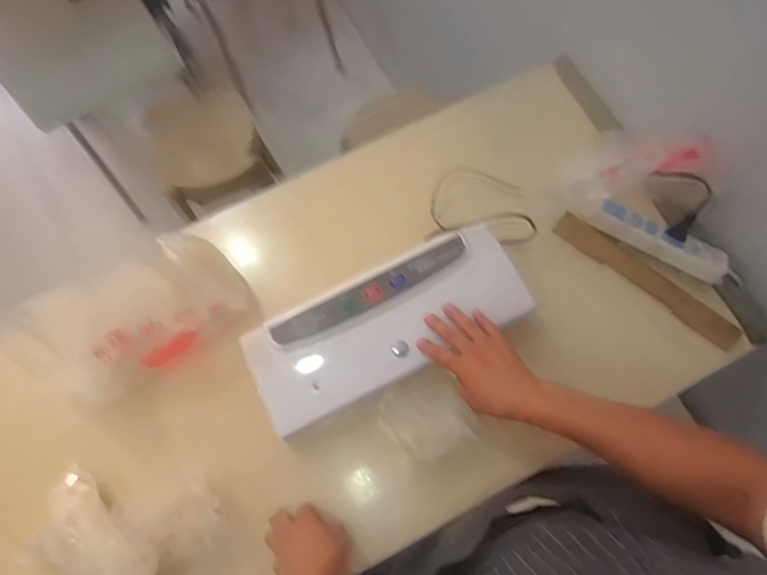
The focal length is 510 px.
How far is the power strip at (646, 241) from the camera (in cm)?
72.4
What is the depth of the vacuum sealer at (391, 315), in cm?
67.7
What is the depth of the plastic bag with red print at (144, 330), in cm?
67.3
